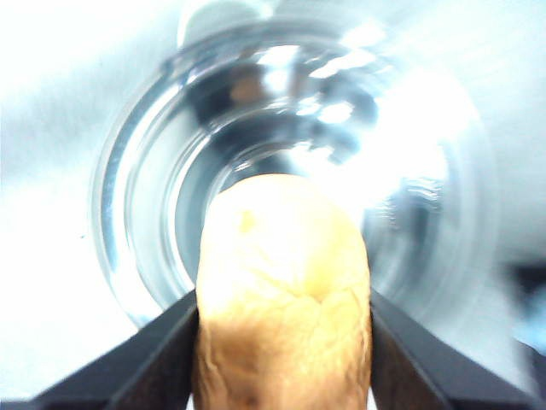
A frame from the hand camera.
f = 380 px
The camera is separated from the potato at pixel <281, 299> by 8.8 cm.
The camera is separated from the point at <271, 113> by 31.2 cm.
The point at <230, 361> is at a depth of 8.7 cm.
